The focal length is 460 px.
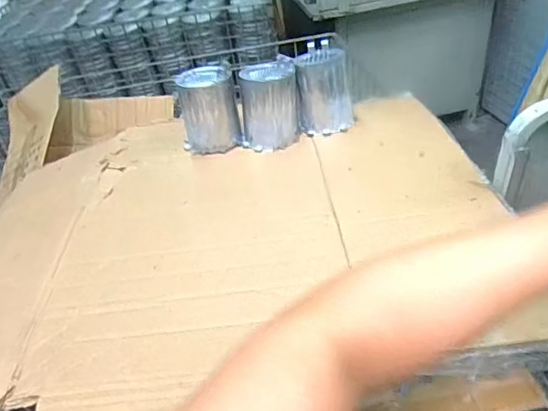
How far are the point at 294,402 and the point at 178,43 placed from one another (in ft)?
4.81

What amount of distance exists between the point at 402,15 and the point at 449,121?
0.60 m

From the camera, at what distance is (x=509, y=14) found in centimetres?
193.6

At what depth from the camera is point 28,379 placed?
42.3 cm

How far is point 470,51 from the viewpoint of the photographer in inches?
81.10

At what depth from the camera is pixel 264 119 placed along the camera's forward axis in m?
0.69

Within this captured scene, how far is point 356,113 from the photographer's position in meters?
0.77

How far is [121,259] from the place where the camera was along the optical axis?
0.54 metres

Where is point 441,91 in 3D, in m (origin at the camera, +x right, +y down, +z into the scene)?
(0.798, -0.545, 2.176)

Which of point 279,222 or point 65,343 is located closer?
point 65,343

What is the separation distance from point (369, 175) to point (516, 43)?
1.78 metres

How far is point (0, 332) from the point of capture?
0.48 m

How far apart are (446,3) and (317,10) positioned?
0.62 metres

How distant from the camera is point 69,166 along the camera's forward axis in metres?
0.77

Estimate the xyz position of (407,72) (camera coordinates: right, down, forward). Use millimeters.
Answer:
(619, -616, 2116)

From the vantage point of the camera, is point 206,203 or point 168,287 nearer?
point 168,287

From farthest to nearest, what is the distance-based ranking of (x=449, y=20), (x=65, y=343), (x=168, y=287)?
(x=449, y=20) → (x=168, y=287) → (x=65, y=343)

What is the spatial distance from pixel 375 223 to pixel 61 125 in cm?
90.0

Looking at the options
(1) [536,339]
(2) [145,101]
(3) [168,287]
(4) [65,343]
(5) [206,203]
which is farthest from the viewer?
(2) [145,101]

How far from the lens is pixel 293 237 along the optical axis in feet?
1.81

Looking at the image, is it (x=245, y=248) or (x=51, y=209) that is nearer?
(x=245, y=248)

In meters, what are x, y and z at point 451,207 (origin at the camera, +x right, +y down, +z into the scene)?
(0.218, 0.002, 0.561)

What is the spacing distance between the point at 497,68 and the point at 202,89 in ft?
6.10
